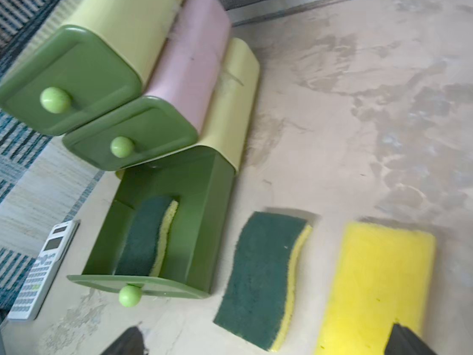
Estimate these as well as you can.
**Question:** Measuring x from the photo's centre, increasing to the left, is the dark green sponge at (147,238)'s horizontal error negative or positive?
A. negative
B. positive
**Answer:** B.

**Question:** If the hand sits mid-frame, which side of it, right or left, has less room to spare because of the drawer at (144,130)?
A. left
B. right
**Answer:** A.

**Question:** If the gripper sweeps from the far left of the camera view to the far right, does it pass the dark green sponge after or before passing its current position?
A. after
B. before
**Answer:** B.

